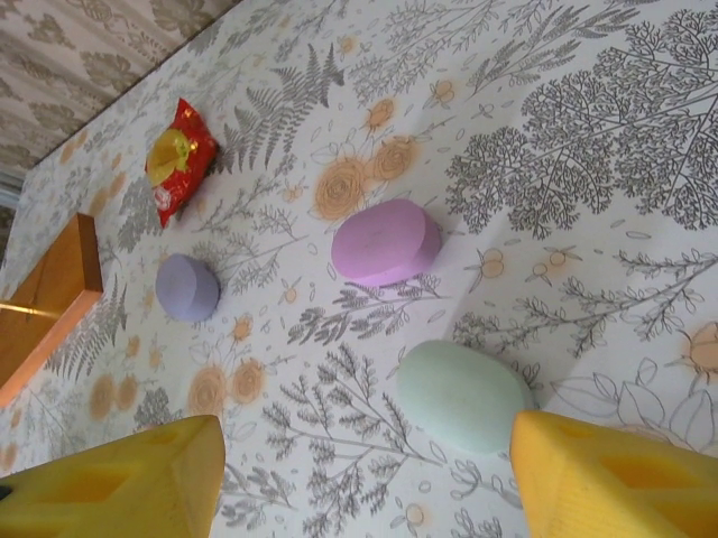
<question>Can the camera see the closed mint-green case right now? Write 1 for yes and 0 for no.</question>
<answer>1</answer>
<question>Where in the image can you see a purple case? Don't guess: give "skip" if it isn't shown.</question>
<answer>(187, 287)</answer>
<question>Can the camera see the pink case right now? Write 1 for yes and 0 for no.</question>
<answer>1</answer>
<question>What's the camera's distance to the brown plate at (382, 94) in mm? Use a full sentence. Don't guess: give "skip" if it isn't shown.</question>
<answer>skip</answer>
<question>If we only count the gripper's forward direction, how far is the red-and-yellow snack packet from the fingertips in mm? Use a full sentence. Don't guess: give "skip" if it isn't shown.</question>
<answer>Along the tool axis, the red-and-yellow snack packet sits beyond the tool tip by 317 millimetres.</answer>
